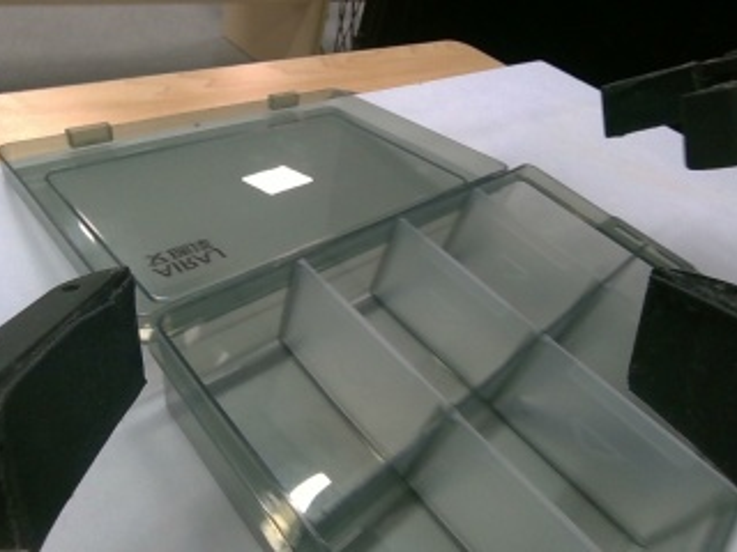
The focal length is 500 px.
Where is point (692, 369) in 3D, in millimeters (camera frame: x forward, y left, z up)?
(86, -53, -15)

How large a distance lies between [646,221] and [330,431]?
266 mm

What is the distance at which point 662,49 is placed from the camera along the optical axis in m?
0.939

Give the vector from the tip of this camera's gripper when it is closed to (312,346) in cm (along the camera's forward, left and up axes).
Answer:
(5.6, 2.1, -2.2)

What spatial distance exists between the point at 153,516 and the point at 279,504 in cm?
5.2

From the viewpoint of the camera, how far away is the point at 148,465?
14.1cm

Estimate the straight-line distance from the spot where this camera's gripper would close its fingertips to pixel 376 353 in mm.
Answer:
38

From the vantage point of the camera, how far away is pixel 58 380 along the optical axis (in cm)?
6.4

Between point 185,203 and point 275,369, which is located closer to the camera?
point 275,369

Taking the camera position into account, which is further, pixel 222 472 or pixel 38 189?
pixel 38 189

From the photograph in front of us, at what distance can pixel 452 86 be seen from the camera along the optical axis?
41.7 cm

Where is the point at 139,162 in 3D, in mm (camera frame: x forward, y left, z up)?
(237, 113, 56)

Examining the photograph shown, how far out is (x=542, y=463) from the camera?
0.178 metres

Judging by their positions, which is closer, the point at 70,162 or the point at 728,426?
the point at 728,426

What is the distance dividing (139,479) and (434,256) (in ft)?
0.390

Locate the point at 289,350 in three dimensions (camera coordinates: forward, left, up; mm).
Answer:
(181, 29, -27)

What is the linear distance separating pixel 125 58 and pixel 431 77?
5.690 feet

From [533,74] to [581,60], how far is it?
677 millimetres

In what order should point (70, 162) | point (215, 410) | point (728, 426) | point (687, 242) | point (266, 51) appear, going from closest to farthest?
point (728, 426) < point (215, 410) < point (70, 162) < point (687, 242) < point (266, 51)

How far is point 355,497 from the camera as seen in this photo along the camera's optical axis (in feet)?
0.459

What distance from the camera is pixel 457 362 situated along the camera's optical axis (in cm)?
19.3

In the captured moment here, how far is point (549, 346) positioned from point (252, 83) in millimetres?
315

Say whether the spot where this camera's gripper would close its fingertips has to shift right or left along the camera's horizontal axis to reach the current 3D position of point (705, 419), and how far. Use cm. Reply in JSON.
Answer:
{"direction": "right", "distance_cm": 5.3}

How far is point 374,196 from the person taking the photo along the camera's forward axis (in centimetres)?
26.4

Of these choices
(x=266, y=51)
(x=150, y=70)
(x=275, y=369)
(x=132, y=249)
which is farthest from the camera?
(x=266, y=51)

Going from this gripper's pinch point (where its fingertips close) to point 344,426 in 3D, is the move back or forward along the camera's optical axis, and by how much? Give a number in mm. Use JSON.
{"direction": "forward", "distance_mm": 54}

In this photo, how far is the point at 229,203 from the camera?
0.771 feet
